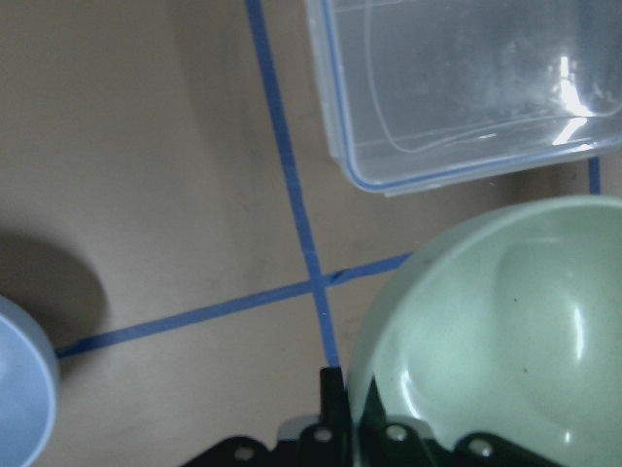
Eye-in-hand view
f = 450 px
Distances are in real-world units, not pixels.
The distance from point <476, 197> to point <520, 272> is 7.1 in.
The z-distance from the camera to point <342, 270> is 13.3 in.
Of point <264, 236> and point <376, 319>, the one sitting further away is point <264, 236>.
